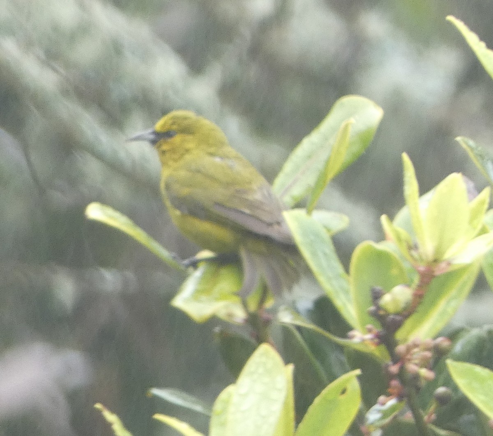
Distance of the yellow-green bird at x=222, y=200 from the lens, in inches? 20 in
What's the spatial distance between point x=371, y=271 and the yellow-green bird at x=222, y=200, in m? 0.19 m
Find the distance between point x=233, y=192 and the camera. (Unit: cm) 52 cm
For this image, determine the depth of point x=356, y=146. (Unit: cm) 38 cm
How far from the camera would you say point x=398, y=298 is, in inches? 13 in
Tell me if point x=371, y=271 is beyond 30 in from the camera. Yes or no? No
